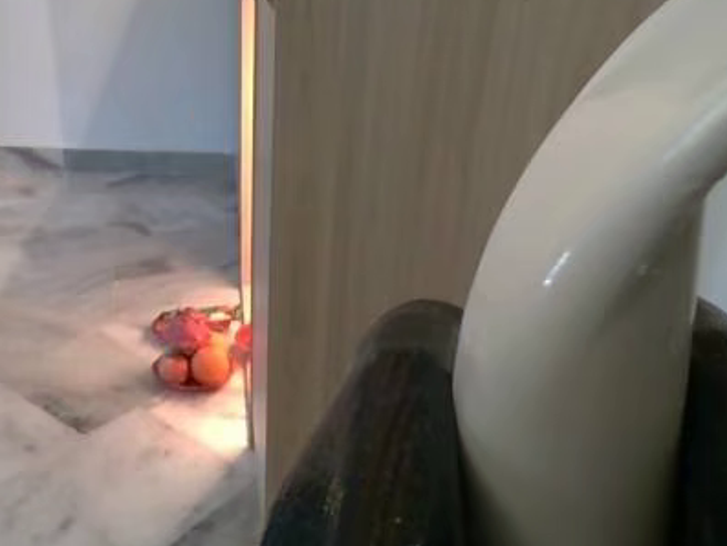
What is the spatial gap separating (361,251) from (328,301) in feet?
0.211

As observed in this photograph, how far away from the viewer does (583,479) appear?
6.0cm

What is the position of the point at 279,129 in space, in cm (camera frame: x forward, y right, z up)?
(69.2, -7.5, 13.0)

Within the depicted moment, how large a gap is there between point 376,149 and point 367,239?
9.2 centimetres

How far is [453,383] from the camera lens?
0.220 feet

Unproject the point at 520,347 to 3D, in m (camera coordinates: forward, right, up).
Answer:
(0.058, 0.013, -0.006)

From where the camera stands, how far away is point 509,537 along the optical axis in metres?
0.063

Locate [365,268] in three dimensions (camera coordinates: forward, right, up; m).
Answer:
(0.759, 0.003, 0.004)

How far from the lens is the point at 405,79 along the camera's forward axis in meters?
0.682

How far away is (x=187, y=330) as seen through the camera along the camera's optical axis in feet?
4.684

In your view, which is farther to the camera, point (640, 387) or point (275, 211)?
point (275, 211)

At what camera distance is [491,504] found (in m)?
0.063

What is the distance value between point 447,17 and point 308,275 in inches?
10.96

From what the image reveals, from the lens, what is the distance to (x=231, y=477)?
1214mm

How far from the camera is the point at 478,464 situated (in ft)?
0.208

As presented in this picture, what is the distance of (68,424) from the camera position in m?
1.320

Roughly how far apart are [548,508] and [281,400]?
0.766 meters

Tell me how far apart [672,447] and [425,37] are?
2.128 feet

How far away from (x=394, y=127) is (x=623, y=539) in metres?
0.655
